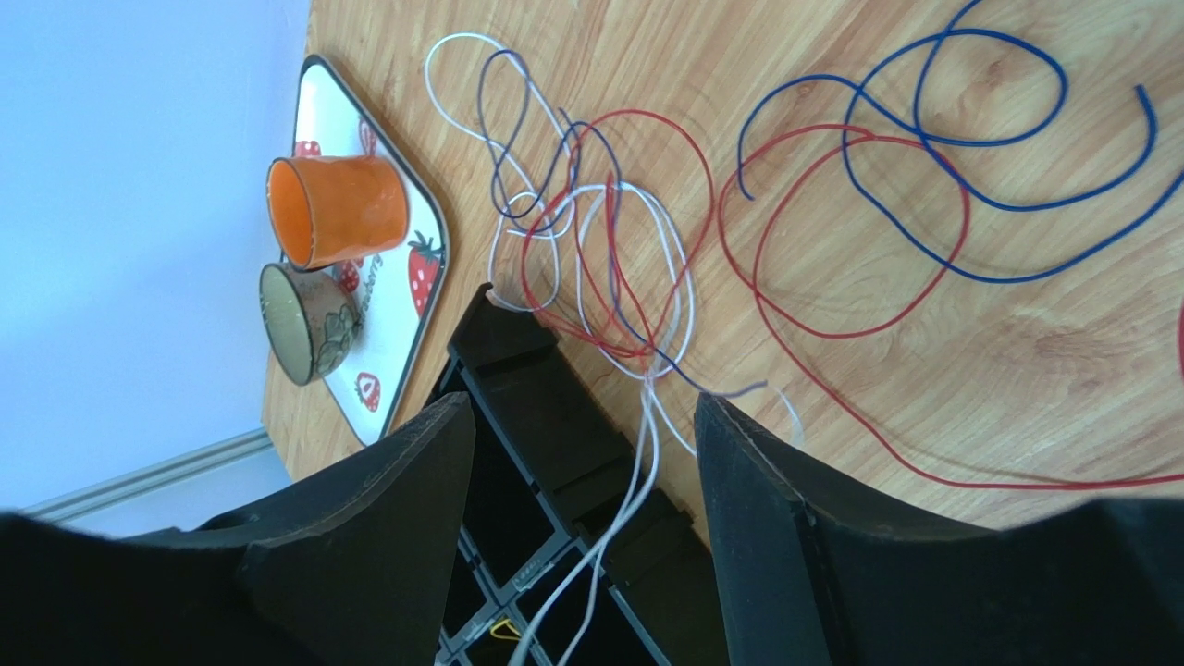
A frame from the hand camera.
Suppose the planner flips the frame vertically. Which side, right or left, holds the orange cup? -> left
Suppose the image is cut down the middle and the two halves trade places. Would the orange cup then sit in the right-hand half? -> yes
